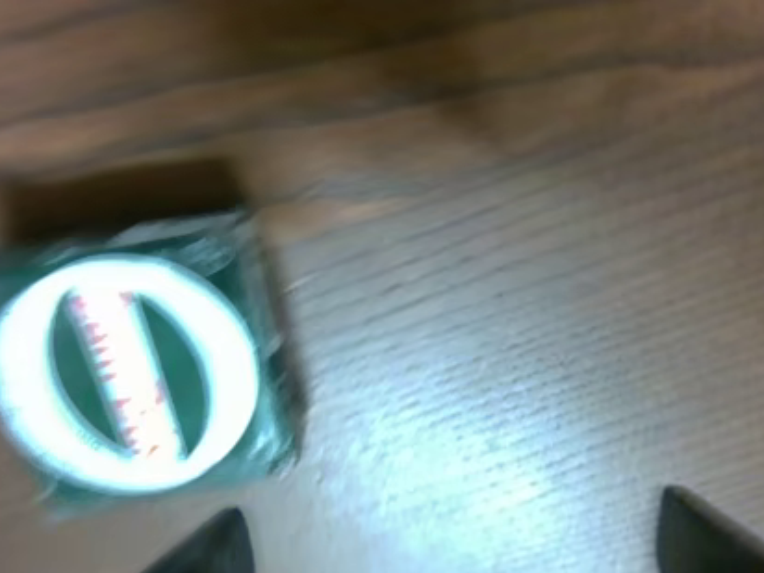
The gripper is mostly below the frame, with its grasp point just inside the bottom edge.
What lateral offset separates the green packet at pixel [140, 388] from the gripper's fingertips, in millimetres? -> It comes to 64 millimetres left.
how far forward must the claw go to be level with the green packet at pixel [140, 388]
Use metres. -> Approx. 0.039 metres.
